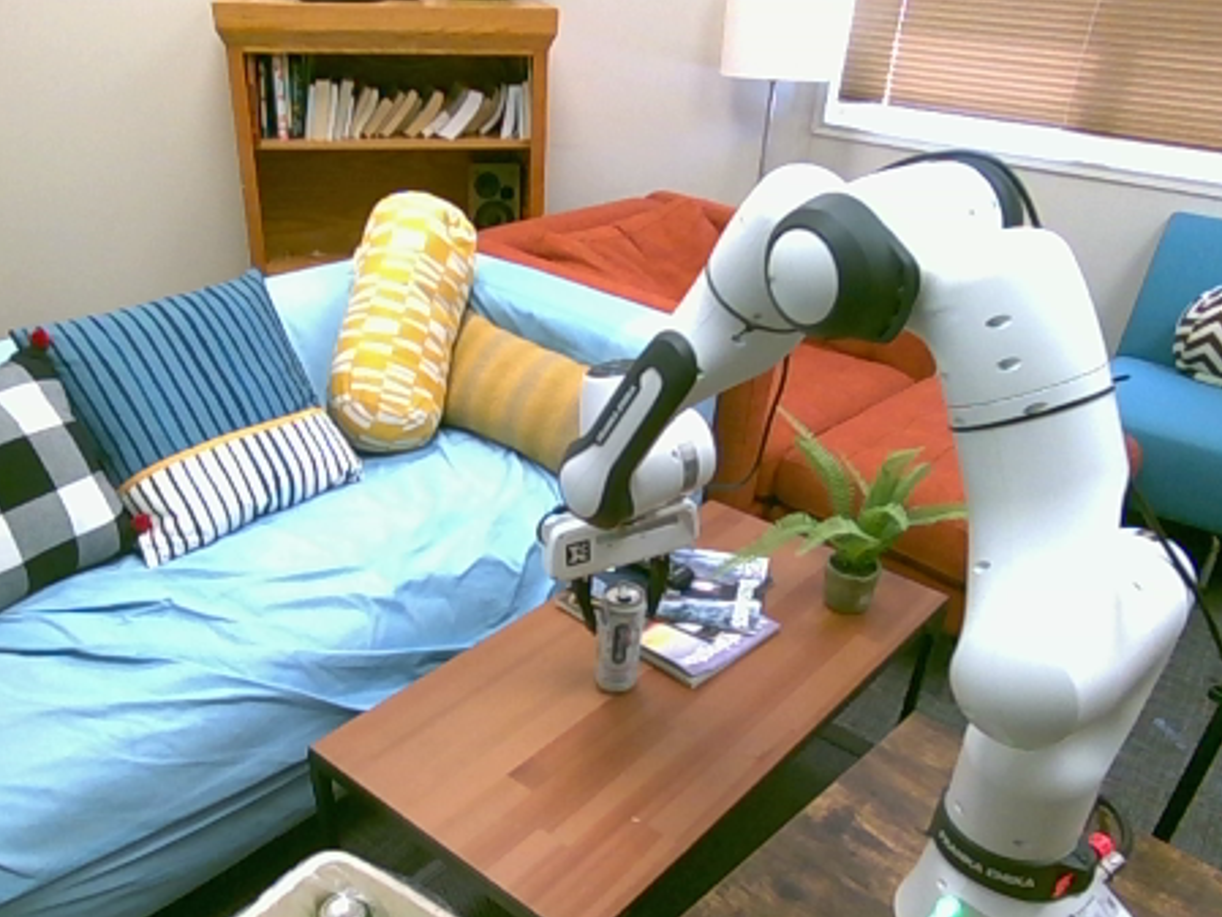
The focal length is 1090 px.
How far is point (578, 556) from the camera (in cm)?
129.2
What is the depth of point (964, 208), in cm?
77.5
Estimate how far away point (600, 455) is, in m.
1.079
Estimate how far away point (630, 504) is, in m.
1.102
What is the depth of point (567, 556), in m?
1.287
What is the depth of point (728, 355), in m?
0.956
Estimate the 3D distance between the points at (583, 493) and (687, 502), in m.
0.231
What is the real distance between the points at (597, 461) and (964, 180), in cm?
41.8
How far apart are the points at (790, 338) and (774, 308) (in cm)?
4.2
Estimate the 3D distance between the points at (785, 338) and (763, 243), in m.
0.092
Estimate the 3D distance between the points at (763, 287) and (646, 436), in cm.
18.2
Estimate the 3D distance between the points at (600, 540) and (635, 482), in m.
0.212
